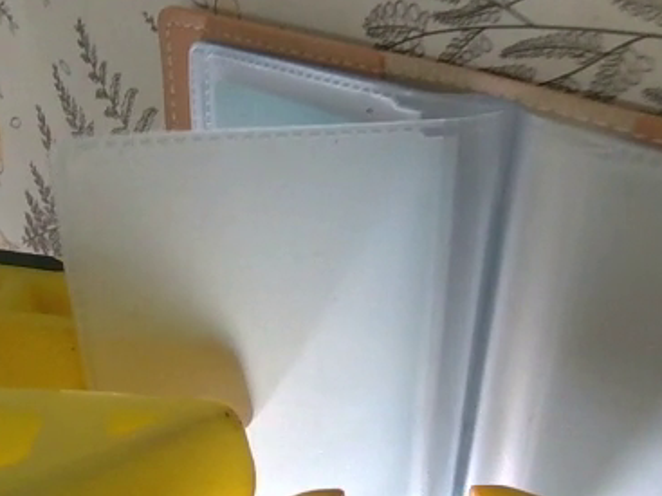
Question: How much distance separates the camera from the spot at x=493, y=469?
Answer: 5.0 inches

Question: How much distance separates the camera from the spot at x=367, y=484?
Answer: 5.0 inches

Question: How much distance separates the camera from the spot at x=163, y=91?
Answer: 6.5 inches

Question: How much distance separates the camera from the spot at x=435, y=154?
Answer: 4.1 inches

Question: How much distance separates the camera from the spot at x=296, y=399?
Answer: 4.5 inches

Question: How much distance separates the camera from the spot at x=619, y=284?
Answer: 4.0 inches

